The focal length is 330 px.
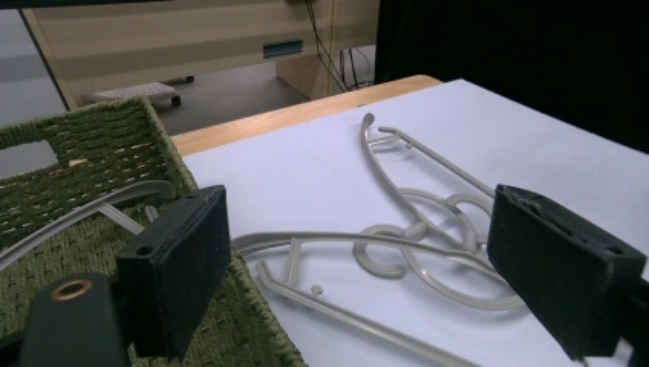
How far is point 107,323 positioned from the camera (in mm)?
52

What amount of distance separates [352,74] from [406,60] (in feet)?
2.34

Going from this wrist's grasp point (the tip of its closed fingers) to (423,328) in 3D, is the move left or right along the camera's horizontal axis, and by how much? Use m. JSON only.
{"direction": "right", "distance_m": 0.071}

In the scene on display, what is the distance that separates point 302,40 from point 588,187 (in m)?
1.48

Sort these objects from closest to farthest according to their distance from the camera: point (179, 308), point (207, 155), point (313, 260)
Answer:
point (179, 308), point (313, 260), point (207, 155)

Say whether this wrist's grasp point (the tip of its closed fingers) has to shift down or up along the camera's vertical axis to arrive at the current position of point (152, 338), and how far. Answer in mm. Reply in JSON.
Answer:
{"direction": "down", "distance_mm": 22}

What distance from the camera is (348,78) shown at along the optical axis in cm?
200.8

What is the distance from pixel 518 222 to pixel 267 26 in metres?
1.61

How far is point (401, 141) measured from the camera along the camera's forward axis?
0.51 meters

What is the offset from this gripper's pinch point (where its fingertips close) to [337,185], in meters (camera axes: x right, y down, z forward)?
(0.006, -0.005, 0.299)

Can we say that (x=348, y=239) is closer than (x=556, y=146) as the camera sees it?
Yes

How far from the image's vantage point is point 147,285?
0.199 feet

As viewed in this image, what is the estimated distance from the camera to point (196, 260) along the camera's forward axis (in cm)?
7.5

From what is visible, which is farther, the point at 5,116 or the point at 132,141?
the point at 5,116

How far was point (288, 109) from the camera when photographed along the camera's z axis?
1.996 feet

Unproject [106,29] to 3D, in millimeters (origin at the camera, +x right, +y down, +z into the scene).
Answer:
(-773, -544, 1163)

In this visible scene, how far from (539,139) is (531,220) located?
539 mm

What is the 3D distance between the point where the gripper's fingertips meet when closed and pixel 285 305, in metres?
0.20

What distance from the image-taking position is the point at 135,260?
0.06 meters

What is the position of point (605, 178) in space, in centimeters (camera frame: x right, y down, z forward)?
(38.3, -0.7, 45.1)

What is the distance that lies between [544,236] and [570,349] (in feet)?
0.08

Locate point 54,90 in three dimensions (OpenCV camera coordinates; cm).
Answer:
(-93.5, -32.0, 113.6)

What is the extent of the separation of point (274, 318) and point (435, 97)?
59.1 centimetres

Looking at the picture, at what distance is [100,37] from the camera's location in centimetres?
116.6

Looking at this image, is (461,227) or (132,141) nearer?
(132,141)

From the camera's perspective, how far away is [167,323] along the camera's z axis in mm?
63

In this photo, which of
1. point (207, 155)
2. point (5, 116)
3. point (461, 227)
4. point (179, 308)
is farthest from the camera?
point (5, 116)
